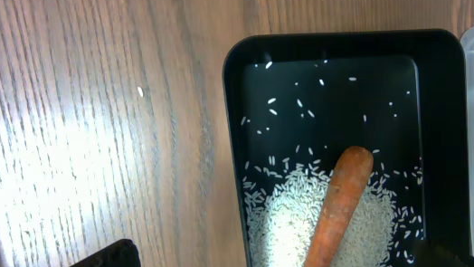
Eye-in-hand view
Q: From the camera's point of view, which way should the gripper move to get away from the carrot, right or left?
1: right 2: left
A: 2
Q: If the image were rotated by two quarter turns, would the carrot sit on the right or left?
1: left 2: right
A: 1
